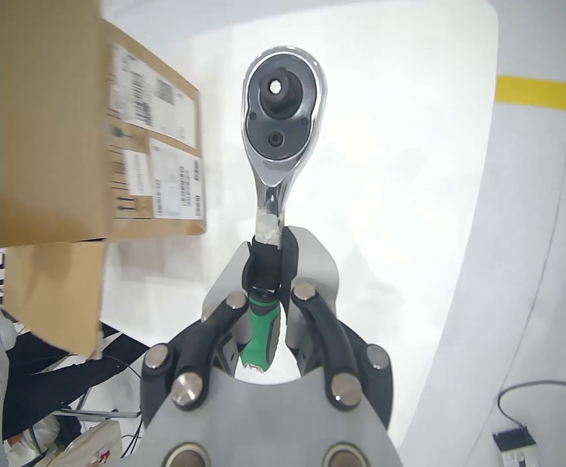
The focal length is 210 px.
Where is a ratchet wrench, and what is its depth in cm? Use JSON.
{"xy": [284, 96], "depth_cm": 7.9}
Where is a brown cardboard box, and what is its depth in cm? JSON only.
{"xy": [101, 127], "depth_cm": 20.5}
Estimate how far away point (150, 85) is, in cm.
25.4
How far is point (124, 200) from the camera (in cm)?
23.3
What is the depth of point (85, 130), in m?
0.194
